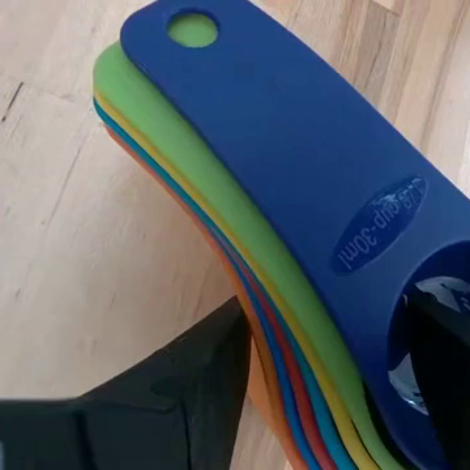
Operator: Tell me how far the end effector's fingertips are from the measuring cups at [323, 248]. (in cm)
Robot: approx. 3.5 centimetres
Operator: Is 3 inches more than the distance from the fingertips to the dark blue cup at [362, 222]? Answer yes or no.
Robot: yes
